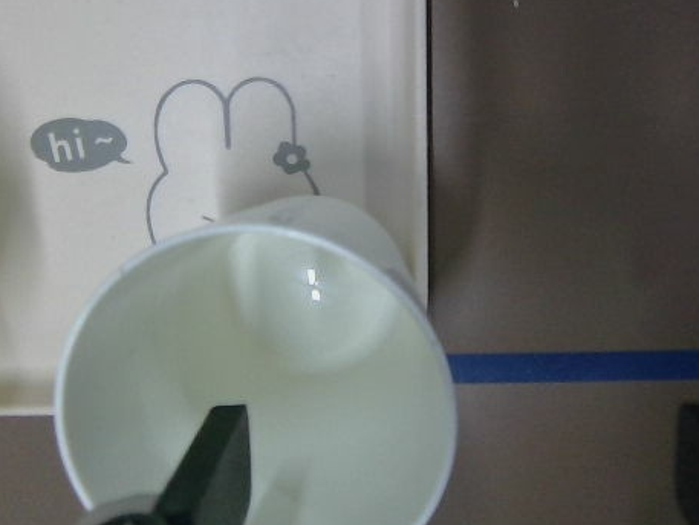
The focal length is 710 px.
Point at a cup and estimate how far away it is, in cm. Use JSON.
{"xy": [280, 308], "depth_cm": 21.9}
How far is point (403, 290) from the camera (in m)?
0.133
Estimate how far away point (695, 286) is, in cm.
22.1
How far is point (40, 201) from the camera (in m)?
0.213
